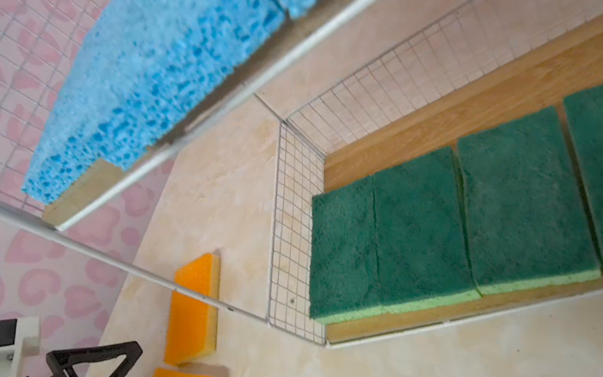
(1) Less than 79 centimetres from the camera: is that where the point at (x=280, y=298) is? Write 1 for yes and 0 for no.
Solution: 1
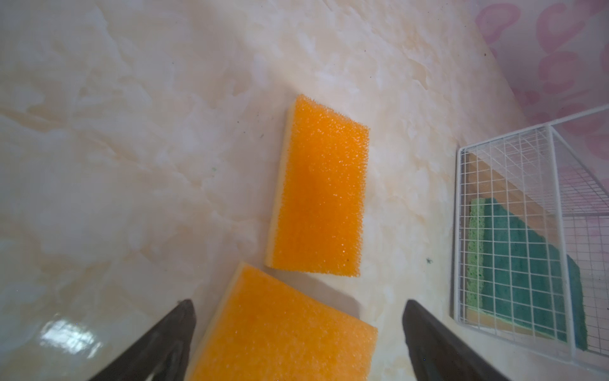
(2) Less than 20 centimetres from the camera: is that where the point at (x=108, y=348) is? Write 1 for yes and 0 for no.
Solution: 1
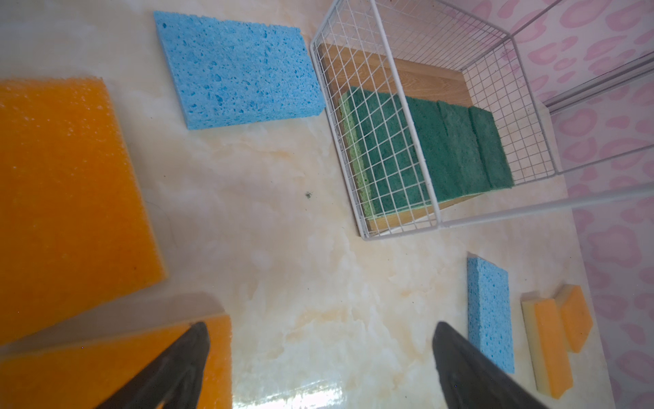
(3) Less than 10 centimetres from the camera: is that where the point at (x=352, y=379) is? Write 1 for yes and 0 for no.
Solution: 0
